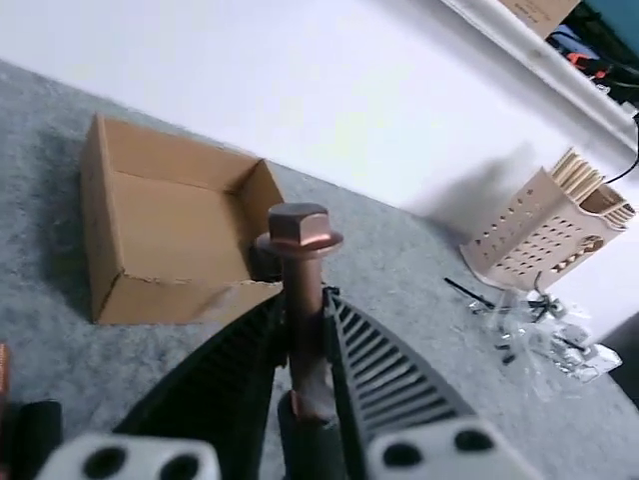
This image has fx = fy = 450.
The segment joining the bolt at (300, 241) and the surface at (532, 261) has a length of 59 cm.
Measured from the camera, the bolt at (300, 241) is 11 cm away.
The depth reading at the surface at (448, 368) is 44 cm.
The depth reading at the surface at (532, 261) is 62 cm.
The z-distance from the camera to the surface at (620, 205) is 59 cm.
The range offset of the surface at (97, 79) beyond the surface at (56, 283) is 15 cm.
